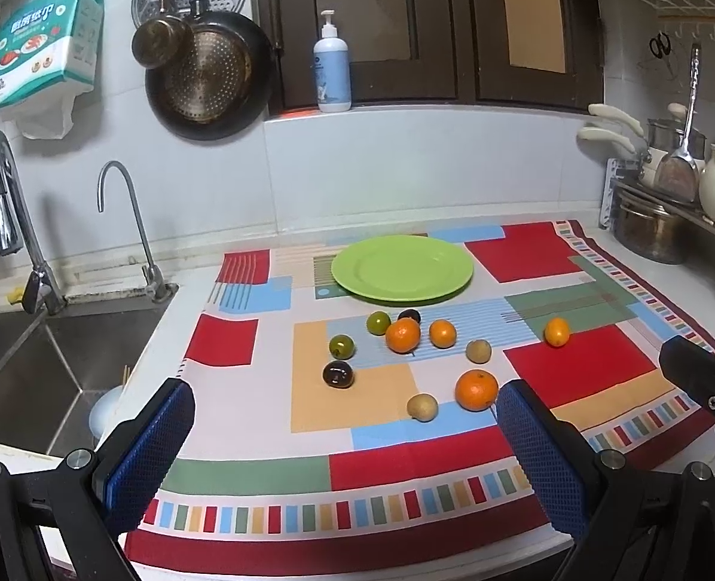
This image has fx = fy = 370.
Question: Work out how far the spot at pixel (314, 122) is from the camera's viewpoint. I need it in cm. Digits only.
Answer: 56.5

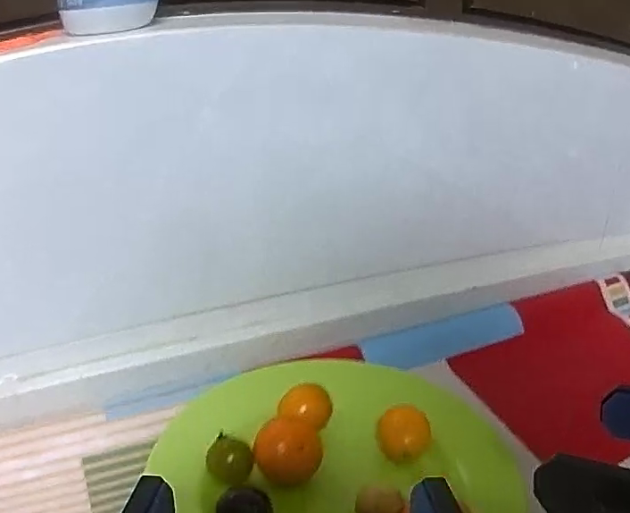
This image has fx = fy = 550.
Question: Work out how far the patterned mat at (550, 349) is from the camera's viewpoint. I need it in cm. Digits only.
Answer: 43.0

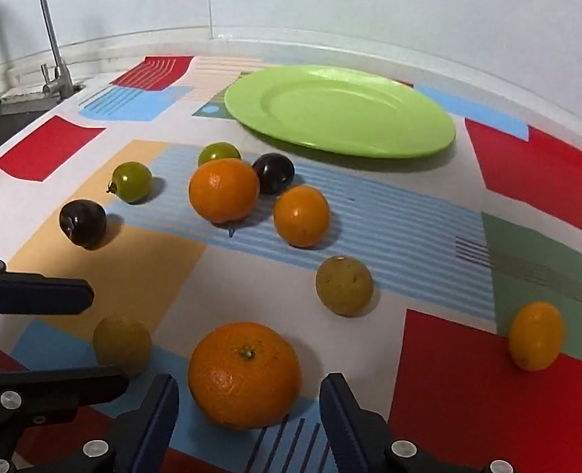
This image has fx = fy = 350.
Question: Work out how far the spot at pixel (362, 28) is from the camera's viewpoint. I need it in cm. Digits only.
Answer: 37.4

